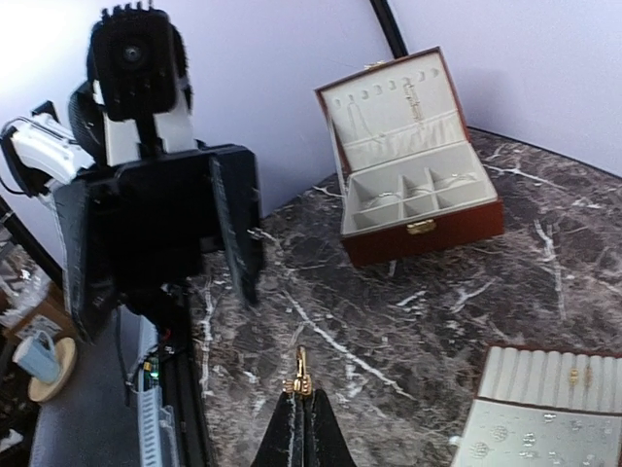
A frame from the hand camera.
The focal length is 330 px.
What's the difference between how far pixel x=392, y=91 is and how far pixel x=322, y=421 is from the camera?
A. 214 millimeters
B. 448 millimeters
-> B
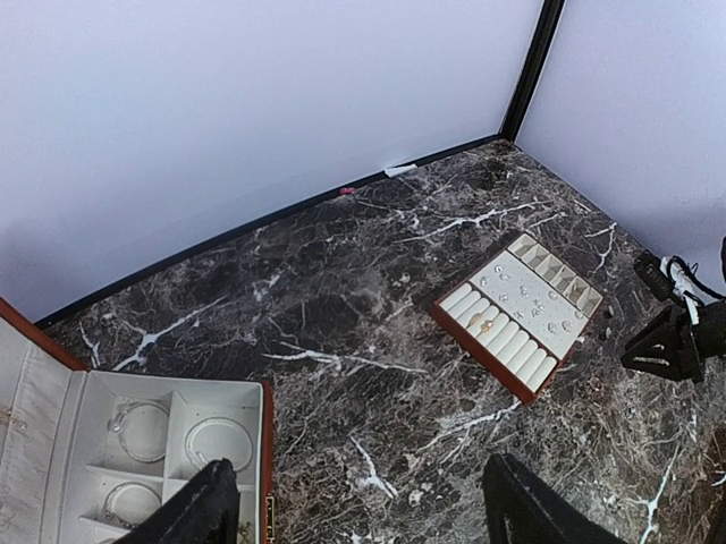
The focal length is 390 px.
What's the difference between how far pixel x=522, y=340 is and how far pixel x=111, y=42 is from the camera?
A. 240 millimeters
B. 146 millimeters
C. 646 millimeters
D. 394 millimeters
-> B
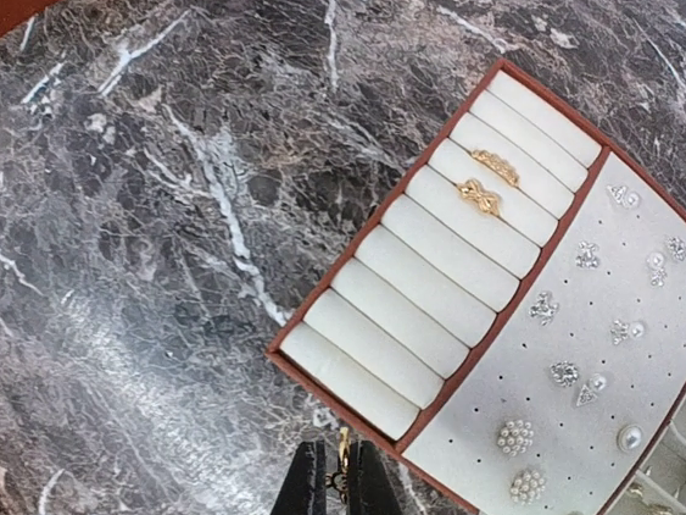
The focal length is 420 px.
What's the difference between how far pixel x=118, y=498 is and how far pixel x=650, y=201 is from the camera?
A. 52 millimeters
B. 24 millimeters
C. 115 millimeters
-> B
